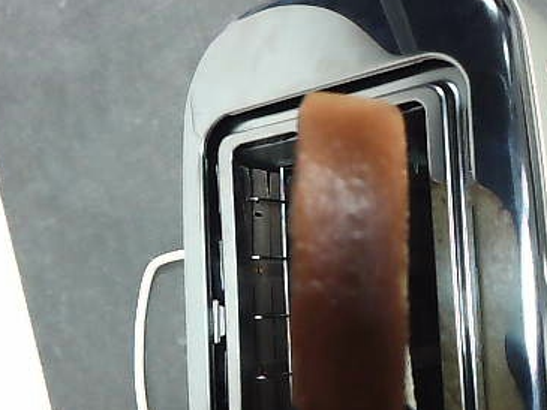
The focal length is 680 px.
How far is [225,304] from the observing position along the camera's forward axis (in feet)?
0.931

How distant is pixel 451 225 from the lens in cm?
21.3

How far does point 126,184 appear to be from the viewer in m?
0.619

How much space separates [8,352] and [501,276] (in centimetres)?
57.3

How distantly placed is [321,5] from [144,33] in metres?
0.388

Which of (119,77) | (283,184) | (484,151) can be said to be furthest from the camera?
(119,77)

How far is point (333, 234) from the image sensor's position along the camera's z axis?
96 mm

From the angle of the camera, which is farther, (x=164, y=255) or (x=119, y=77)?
(x=119, y=77)

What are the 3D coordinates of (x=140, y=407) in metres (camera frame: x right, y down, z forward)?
(-0.113, 0.173, 0.583)

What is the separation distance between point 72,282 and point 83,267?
0.021 m

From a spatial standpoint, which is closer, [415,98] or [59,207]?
[415,98]

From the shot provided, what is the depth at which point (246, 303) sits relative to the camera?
28.3 centimetres

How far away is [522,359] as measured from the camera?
0.644 ft

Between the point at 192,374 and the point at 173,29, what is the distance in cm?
37.9

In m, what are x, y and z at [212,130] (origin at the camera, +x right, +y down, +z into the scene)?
(-0.025, -0.030, 0.291)

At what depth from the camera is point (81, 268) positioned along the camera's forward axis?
652mm

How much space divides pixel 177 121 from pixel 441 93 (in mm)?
385

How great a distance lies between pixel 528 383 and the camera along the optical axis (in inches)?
7.67

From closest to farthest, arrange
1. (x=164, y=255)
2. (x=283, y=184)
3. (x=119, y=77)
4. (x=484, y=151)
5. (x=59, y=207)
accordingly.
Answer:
(x=484, y=151)
(x=283, y=184)
(x=164, y=255)
(x=119, y=77)
(x=59, y=207)

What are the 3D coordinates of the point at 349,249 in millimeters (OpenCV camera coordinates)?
(11, 6, 96)

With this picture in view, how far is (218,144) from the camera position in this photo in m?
0.291

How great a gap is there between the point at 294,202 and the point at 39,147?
2.146 ft

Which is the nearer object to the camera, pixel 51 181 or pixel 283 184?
pixel 283 184
